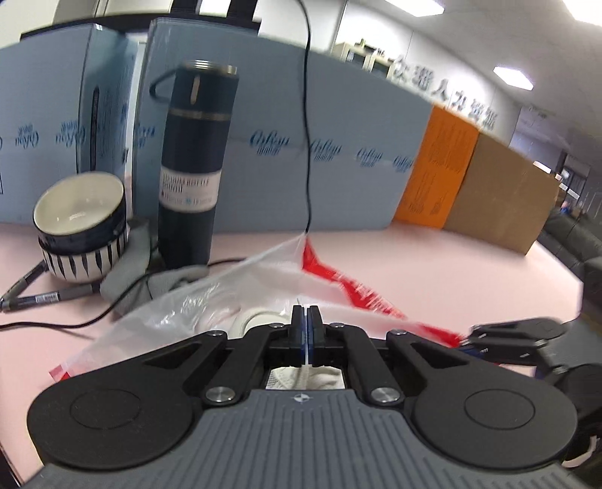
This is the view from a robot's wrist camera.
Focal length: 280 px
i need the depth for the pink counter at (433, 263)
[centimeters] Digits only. 50
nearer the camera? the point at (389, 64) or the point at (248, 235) point at (248, 235)
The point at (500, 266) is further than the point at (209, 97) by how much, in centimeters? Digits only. 37
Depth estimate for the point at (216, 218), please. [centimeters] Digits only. 39
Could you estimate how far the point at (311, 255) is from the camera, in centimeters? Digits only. 37
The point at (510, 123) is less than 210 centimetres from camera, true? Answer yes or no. No
